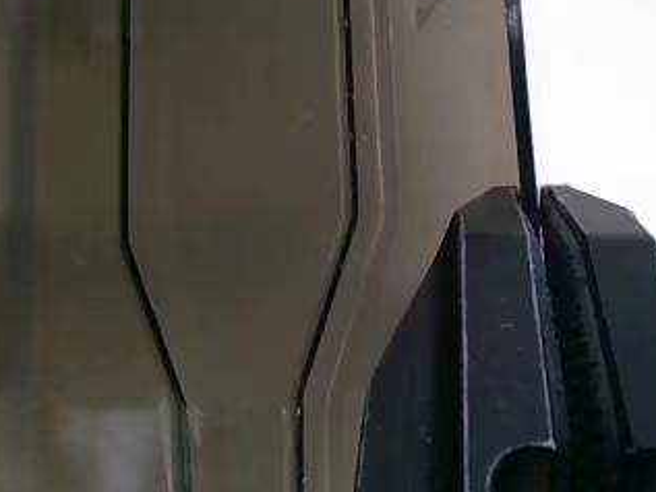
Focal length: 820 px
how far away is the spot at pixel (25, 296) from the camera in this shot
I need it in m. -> About 0.139 metres.
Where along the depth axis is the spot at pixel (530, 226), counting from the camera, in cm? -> The spot at pixel (530, 226) sits about 8.4 centimetres away.
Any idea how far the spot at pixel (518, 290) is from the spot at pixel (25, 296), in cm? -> The distance is about 9.4 centimetres.
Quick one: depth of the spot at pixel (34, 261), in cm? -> Maybe 14.0 centimetres.
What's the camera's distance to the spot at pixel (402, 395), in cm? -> 6.7 centimetres, roughly.
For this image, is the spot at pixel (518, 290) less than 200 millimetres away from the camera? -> Yes
